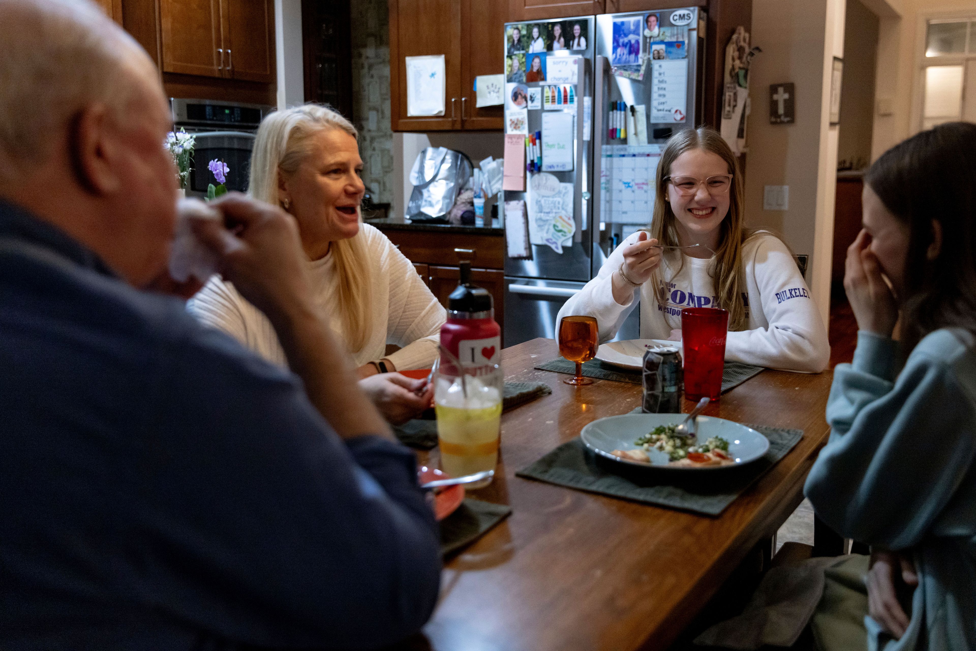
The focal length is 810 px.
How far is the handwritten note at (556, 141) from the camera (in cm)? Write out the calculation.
Endpoints: (557, 111), (557, 171)
Real size ≈ 27.0 cm
Size in the image = 171 - 111 = 60 px
Distance = focal length · real size / size in the image = 810 · 27.0 / 60 = 364.5 cm
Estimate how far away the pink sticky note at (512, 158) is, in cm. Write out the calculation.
Endpoints: (516, 134), (513, 190)
Real size ≈ 26.4 cm
Size in the image = √((516 - 513)² + (190 - 134)²) = 56 px
Distance = focal length · real size / size in the image = 810 · 26.4 / 56 = 381.9 cm
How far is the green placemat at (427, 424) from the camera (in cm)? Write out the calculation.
Endpoints: (406, 445), (543, 382)
Real size ≈ 24.1 cm
Size in the image = √((543 - 406)² + (445 - 382)²) = 151 px
Distance = focal length · real size / size in the image = 810 · 24.1 / 151 = 129.3 cm
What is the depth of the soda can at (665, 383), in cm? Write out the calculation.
Endpoints: (662, 345), (662, 413)
Real size ≈ 11.1 cm
Size in the image = 413 - 345 = 68 px
Distance = focal length · real size / size in the image = 810 · 11.1 / 68 = 132.2 cm
